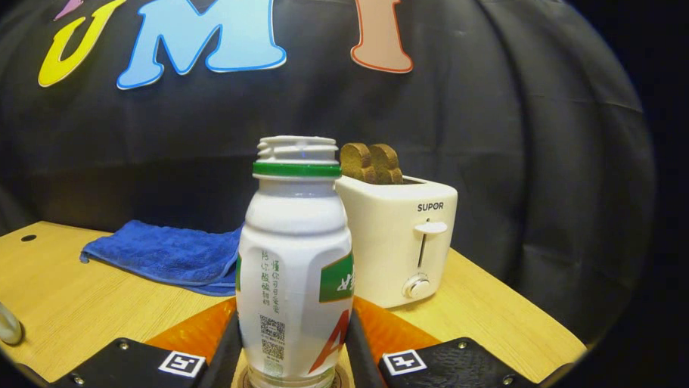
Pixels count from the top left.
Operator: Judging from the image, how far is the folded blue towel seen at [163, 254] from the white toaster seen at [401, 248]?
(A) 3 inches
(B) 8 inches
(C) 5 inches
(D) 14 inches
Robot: (D) 14 inches
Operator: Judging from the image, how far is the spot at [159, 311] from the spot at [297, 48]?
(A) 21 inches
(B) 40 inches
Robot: (A) 21 inches
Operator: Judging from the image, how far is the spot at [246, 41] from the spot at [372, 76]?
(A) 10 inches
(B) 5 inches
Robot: (A) 10 inches
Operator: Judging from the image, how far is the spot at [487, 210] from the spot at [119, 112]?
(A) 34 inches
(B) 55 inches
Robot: (A) 34 inches
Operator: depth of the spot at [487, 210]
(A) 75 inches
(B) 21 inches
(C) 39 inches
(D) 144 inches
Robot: (B) 21 inches
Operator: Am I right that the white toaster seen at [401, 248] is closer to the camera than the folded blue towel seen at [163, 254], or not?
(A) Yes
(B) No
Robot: (A) Yes
